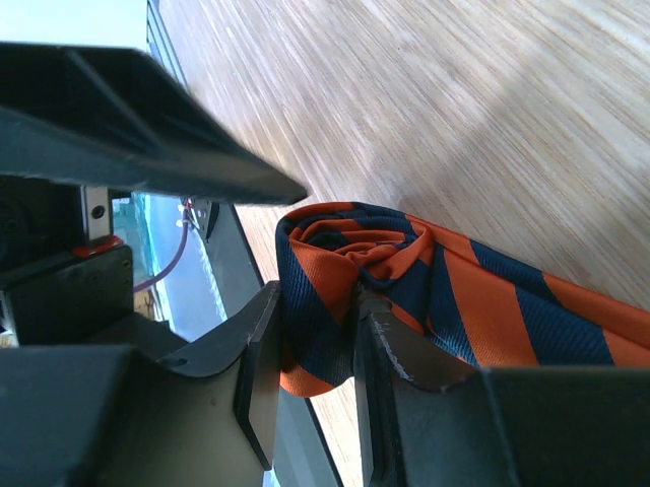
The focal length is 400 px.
- Which is the far one, the spot at pixel (166, 100) or the spot at pixel (209, 25)?
- The spot at pixel (209, 25).
- Going by depth from the camera, is the spot at pixel (369, 400) the nearer one relative to the spot at pixel (482, 55)? Write 1 for yes and 0 for no.
- 1
- Depth of the spot at pixel (133, 357) from the viewer (cm)?
- 3.6 centimetres.
- What distance separates the spot at pixel (166, 100) from the spot at pixel (369, 400) (cm)?
- 11.1 centimetres.
